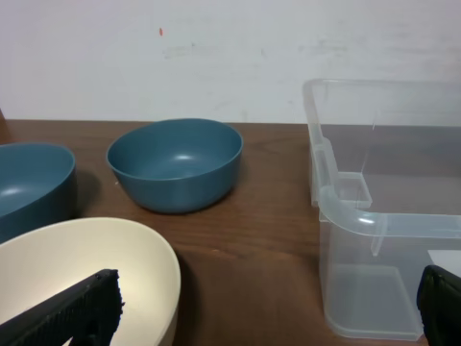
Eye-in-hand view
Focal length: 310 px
Where should a robot be, left or right of the container @ (x=407, y=137), to pull it away from the side edge of the picture it's nearest?
Left.
Is a leftward sweep from the image centre the one that risks meeting the container @ (x=407, y=137)?
No.
